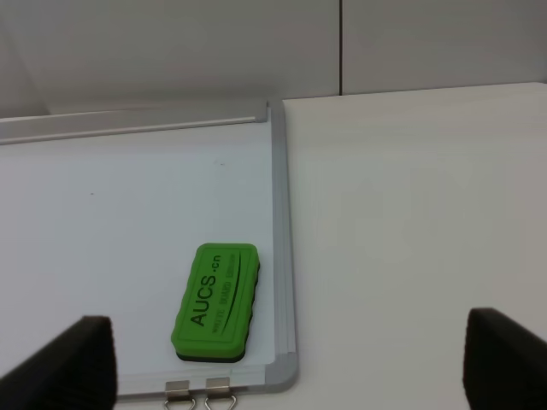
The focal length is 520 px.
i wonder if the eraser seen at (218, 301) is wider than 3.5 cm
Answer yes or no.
Yes.

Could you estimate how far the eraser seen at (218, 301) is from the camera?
42.3 cm.

